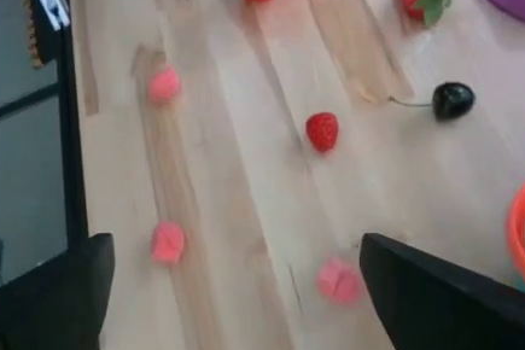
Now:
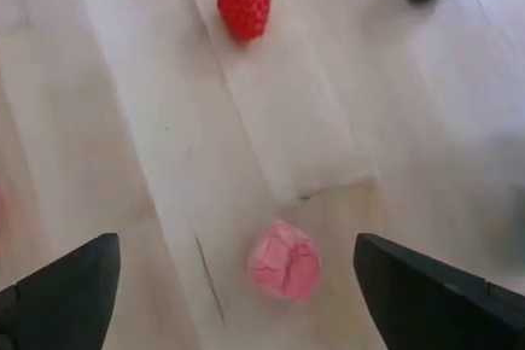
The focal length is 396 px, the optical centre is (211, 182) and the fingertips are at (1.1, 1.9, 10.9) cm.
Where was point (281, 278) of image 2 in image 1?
[333, 287]
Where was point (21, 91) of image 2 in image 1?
[198, 179]
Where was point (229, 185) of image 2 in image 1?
[310, 235]
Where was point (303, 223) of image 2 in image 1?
[352, 260]
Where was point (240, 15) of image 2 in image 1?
[319, 138]
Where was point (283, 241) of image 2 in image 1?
[335, 267]
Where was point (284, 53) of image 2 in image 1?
[347, 157]
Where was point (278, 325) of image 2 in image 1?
[334, 319]
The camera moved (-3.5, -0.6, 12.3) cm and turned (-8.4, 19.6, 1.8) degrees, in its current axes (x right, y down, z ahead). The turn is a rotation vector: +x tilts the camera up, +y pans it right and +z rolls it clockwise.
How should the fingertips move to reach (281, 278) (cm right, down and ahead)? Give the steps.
In image 1: (333, 287)
Lens distortion: small
With the camera's turn undone = (333, 287) rotated by (8.4, -19.6, -1.8) degrees = (194, 222)
Shift in x = 194 - 281 = -87 px
Pixels from centre = 194 - 211 = -17 px
Depth = (focal length × move right - pixels from centre × move ahead) / shift = (396 × (-3.5) - (-17) × 12.3) / (-87) = (-1386 - (-209.1)) / (-87) = -1176.9 / (-87) = 13.5 cm
Right of the camera = (x - centre x) × depth / focal length = (281 - 211) × 13.5 / 396 = 2.4 cm
Down from the camera = (y - centre y) × depth / focal length = (278 - 182) × 13.5 / 396 = 3.3 cm
From the fingertips = (right, down, depth) - fingertips = (2.4, 3.3, 13.5) - (1.1, 1.9, 10.9) = (1.3, 1.4, 2.6) cm
Between the fingers? no
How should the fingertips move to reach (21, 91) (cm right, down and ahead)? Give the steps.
In image 1: (198, 179)
Lens distortion: small
With the camera's turn undone = (198, 179) rotated by (8.4, -19.6, -1.8) degrees = (53, 120)
Shift in x = 53 - 21 = 32 px
Pixels from centre = 53 - 211 = -158 px
Depth = (focal length × move right - pixels from centre × move ahead) / shift = (396 × (-3.5) - (-158) × 12.3) / 32 = (-1386 - (-1943.4)) / 32 = 557.4 / 32 = 17.4 cm
Right of the camera ≈ -8.5 cm
Down from the camera ≈ -4.0 cm
From the fingertips = (right, down, depth) - fingertips = (-8.5, -4.0, 17.4) - (1.1, 1.9, 10.9) = (-9.6, -5.9, 6.5) cm
Between the fingers? no
